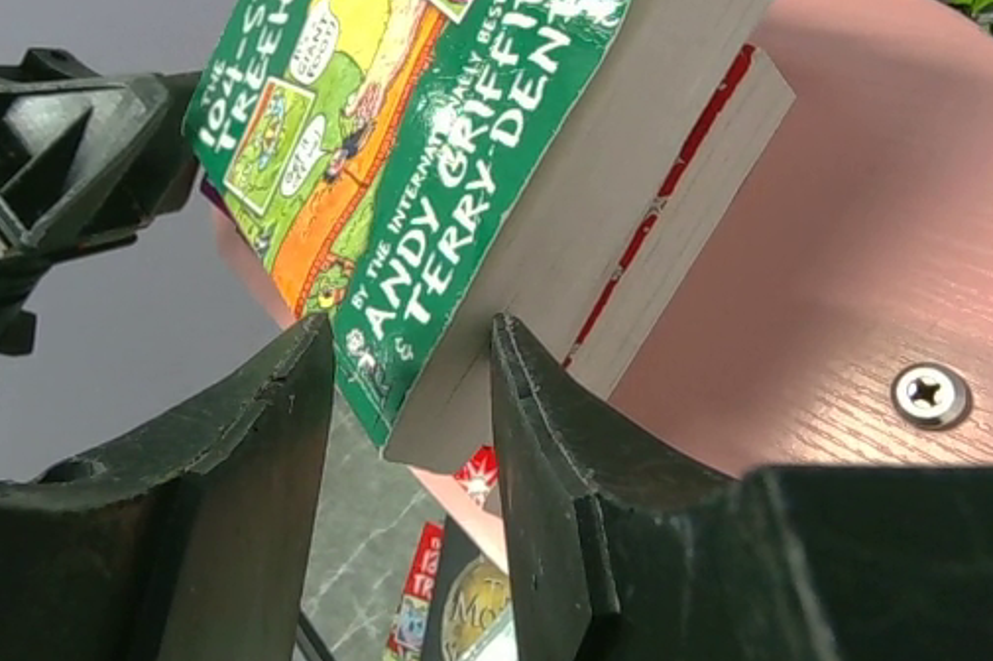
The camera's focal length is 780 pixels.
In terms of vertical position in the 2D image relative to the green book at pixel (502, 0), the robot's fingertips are further down.
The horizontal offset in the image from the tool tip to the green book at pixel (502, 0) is 1.8 cm right.
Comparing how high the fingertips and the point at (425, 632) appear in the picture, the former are higher.
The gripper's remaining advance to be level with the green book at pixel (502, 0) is 5.6 cm.
